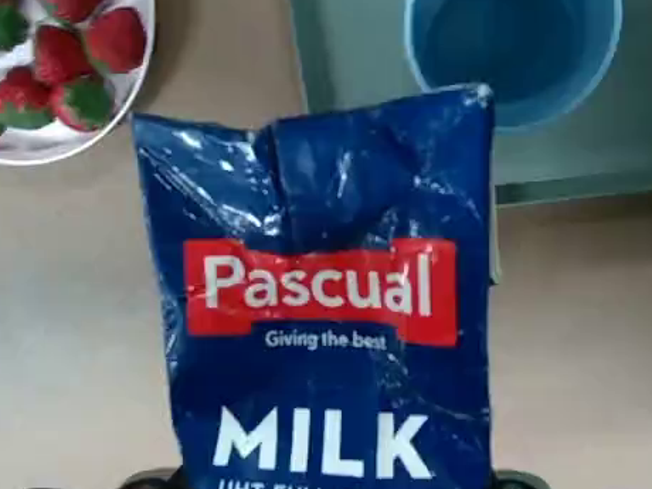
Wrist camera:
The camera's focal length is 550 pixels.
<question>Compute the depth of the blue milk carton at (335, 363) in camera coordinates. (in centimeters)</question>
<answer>I'd estimate 10.3 cm.</answer>
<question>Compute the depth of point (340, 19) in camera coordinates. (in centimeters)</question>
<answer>I'd estimate 30.5 cm.</answer>
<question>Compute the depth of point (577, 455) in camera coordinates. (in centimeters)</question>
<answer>I'd estimate 36.6 cm.</answer>
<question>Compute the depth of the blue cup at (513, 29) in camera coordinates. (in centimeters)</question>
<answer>I'd estimate 28.4 cm.</answer>
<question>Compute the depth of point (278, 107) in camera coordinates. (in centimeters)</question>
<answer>I'd estimate 33.1 cm.</answer>
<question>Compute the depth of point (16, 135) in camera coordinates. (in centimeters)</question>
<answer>I'd estimate 35.3 cm.</answer>
